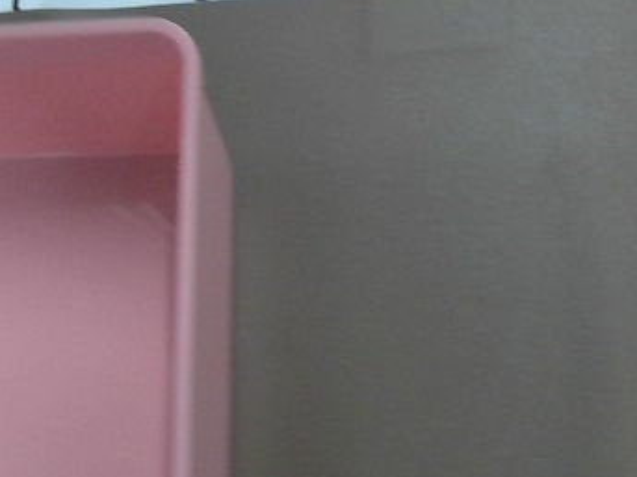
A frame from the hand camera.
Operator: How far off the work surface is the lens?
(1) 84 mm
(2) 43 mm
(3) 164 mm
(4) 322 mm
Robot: 4
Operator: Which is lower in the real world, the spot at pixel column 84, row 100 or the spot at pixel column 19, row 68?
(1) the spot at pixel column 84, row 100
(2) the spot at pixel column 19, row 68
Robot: 1
